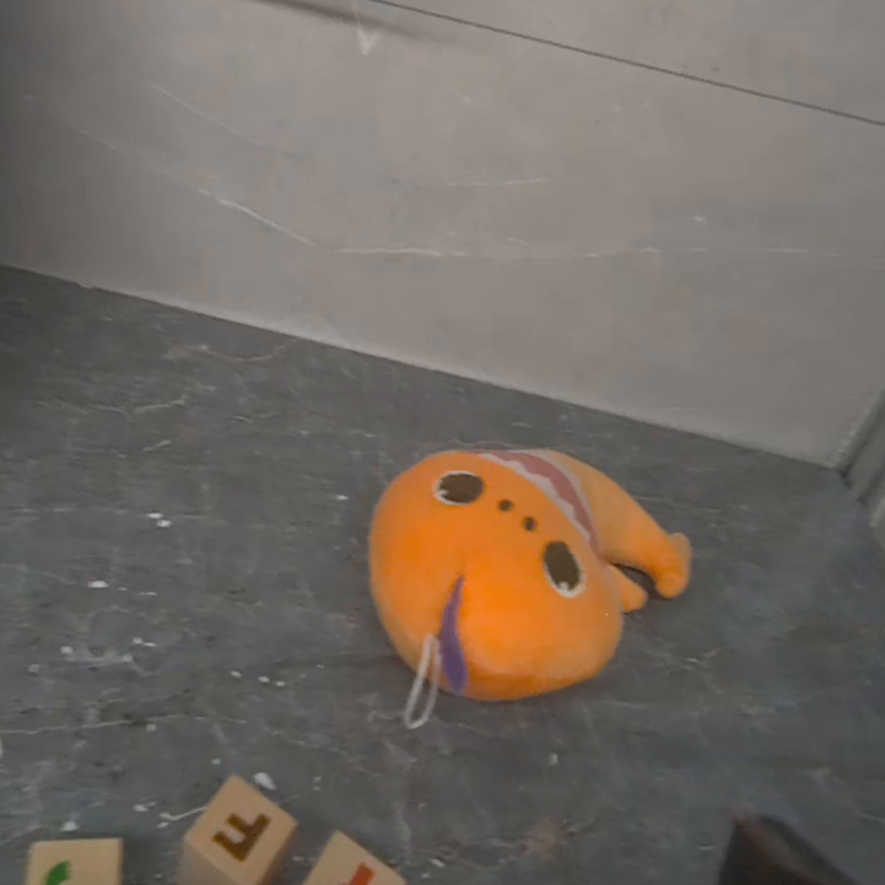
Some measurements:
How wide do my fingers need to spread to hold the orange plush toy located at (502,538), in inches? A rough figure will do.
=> 4 inches
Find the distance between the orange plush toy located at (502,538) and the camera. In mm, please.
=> 358 millimeters
